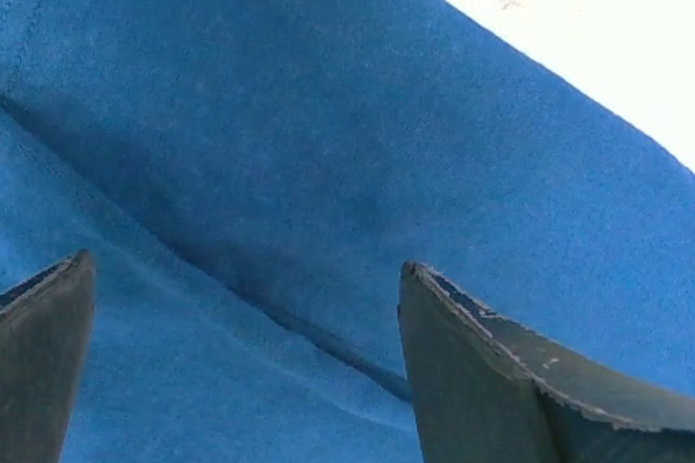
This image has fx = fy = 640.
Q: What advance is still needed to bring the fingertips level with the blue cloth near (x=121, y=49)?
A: I'd say 0.049 meters.
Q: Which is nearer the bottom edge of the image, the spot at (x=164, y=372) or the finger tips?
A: The spot at (x=164, y=372) is nearer the bottom of the image than the finger tips.
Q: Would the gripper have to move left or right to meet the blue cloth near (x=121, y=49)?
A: Left, that's it.
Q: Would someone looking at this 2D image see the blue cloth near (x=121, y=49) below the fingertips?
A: No.
